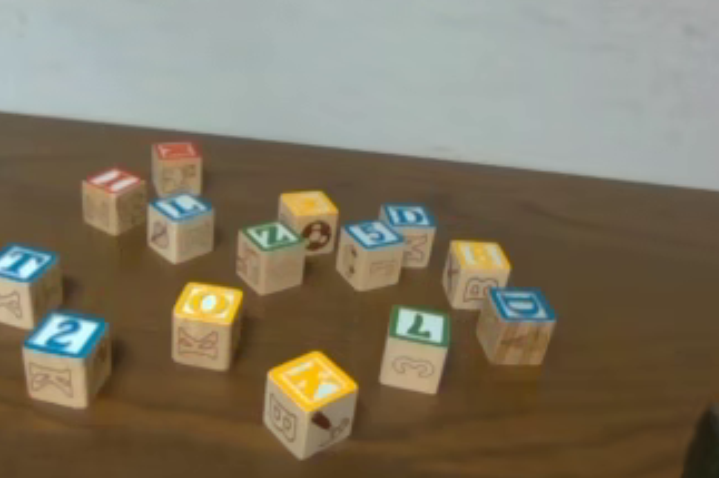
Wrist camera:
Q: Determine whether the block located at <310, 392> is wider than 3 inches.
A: No.
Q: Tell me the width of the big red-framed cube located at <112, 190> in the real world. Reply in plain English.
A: Best guess: 1.5 inches.
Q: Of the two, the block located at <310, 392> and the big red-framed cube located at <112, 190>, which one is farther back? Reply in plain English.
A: The big red-framed cube, it's more distant.
